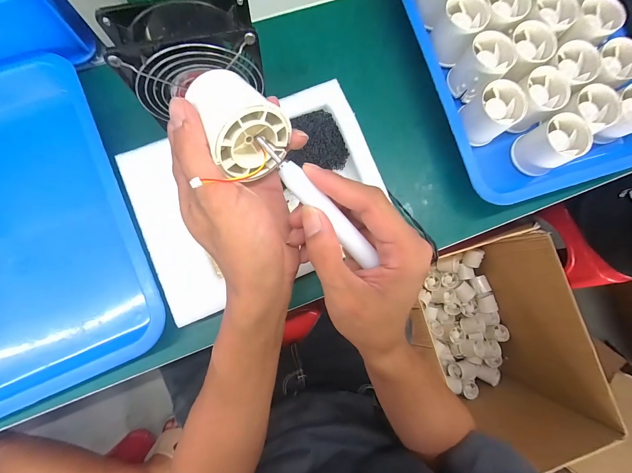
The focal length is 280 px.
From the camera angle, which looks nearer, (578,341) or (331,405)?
(331,405)

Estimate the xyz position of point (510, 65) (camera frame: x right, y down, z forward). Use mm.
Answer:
(216, -191, 312)

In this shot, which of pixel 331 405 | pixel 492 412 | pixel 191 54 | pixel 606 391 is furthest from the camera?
pixel 492 412

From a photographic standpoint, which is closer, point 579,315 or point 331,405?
point 331,405

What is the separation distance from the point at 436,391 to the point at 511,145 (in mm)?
305

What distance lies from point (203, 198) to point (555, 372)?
1.033m

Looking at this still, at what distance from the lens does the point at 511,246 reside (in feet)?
2.547

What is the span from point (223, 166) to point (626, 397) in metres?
1.229

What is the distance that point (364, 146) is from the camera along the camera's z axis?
30.9 centimetres

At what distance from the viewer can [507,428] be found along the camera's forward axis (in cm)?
90.2

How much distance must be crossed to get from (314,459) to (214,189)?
13.83 inches

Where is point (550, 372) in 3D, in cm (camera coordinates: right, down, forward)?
(66.3, 38.5, 79.3)

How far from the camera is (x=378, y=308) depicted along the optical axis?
0.183m

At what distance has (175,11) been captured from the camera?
419 millimetres

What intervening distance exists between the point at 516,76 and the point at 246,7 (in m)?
0.290

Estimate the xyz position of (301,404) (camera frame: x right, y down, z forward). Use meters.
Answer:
(-0.021, 0.240, 0.401)

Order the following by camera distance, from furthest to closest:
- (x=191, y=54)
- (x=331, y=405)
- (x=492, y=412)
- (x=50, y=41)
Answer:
1. (x=492, y=412)
2. (x=331, y=405)
3. (x=50, y=41)
4. (x=191, y=54)

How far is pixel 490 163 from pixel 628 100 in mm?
158

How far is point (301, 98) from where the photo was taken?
1.019ft

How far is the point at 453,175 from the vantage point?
0.327 m

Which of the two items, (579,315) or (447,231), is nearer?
(447,231)

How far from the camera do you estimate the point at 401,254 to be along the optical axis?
0.172 meters

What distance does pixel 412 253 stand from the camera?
6.80 inches
